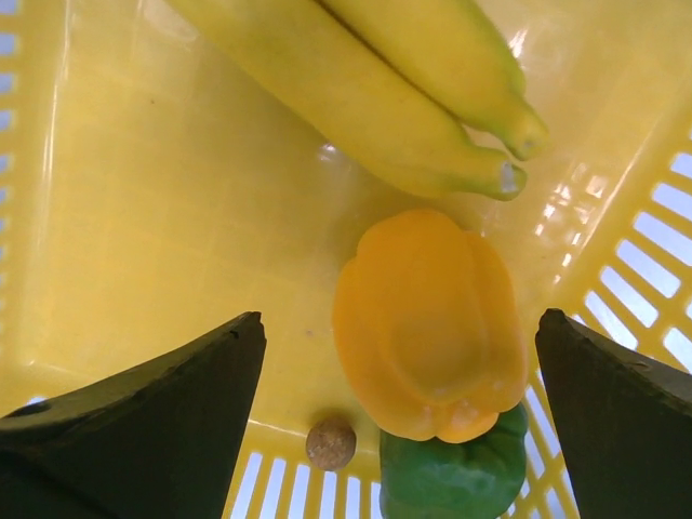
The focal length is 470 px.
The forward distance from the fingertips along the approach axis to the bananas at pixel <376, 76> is 2.7 inches.
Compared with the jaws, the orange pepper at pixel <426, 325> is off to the right.
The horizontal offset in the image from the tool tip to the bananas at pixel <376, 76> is 0.2 inches left.
